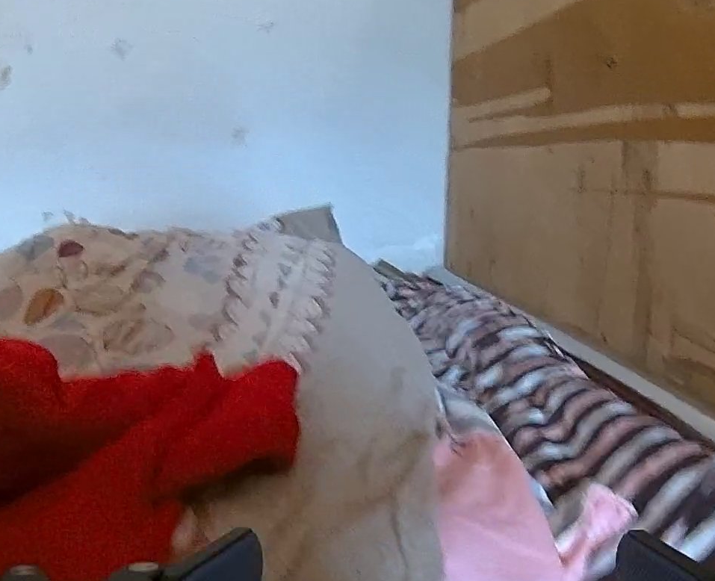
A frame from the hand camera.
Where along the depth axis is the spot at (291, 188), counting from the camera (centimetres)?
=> 160.7 cm
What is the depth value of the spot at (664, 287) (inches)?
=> 27.1 in
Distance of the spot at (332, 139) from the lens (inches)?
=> 63.0 in
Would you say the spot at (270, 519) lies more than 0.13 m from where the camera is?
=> yes
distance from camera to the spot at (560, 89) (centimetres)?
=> 95.8 cm
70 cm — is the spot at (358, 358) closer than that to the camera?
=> yes
